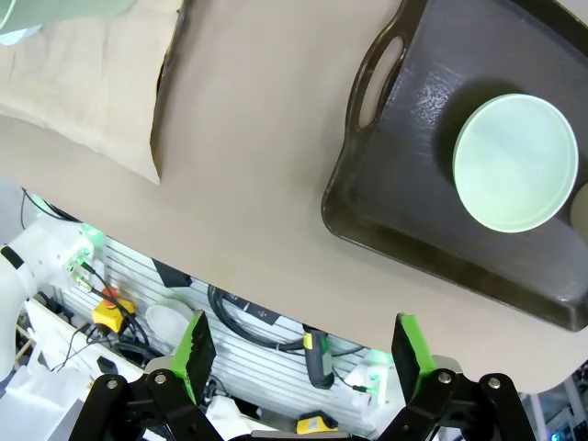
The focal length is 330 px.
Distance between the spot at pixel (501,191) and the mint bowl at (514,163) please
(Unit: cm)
Roughly 2.5 cm.
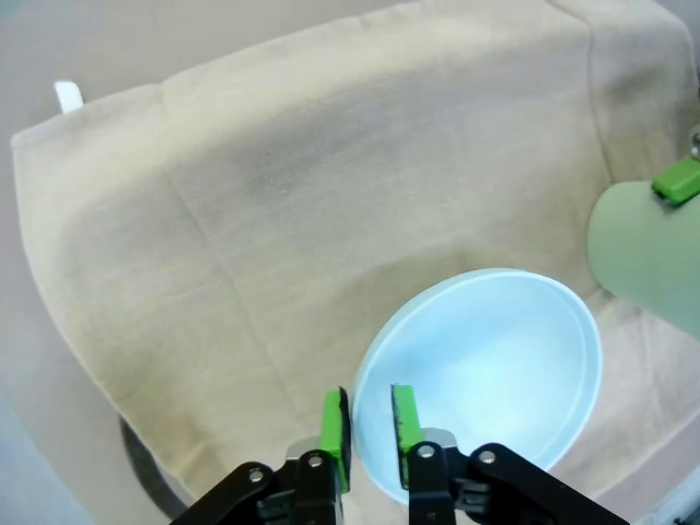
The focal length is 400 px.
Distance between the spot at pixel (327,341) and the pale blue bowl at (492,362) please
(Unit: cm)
Roughly 7.6 cm.
